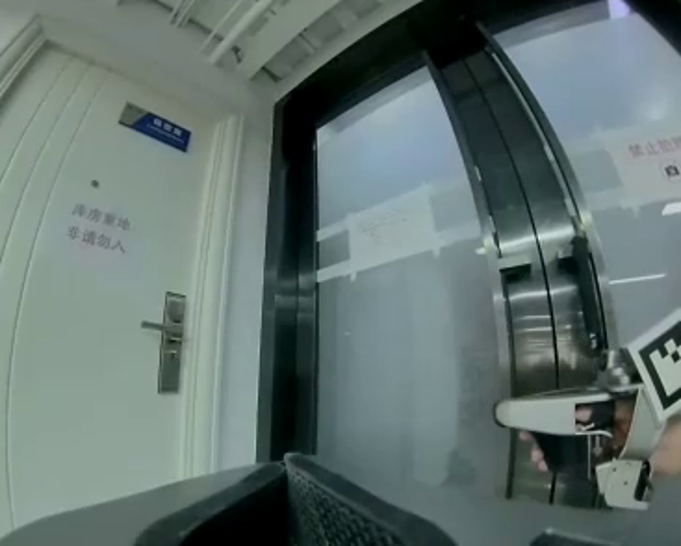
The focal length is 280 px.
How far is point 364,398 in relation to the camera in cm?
87.7

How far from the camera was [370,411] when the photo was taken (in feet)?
2.79

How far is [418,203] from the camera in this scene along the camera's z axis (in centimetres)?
97.8

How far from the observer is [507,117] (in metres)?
0.83

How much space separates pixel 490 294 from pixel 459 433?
0.39 m

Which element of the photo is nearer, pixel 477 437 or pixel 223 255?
pixel 477 437

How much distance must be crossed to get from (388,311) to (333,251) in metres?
0.36

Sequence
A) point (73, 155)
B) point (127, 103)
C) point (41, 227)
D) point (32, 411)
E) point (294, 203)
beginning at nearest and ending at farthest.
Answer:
point (32, 411) < point (41, 227) < point (73, 155) < point (127, 103) < point (294, 203)

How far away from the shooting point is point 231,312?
97.3 cm

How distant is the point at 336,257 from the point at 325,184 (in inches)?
15.00

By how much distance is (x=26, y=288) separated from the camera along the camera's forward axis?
46.3 cm

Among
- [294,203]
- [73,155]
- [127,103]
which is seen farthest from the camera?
[294,203]

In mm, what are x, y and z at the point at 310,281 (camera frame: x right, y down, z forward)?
(-122, 33, 1165)

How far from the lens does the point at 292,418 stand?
0.99 meters

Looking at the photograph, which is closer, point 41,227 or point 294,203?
point 41,227

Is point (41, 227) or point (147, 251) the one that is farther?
point (147, 251)

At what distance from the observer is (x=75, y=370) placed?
0.52 metres

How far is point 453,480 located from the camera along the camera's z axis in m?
0.63

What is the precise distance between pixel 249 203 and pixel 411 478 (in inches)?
47.54

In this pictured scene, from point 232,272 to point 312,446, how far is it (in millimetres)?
744

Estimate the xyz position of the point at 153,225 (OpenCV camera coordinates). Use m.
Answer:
(-0.631, -0.187, 0.832)

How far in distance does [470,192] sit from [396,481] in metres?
0.92

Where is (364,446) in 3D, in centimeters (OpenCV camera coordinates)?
(9.9, 56.2, 81.6)
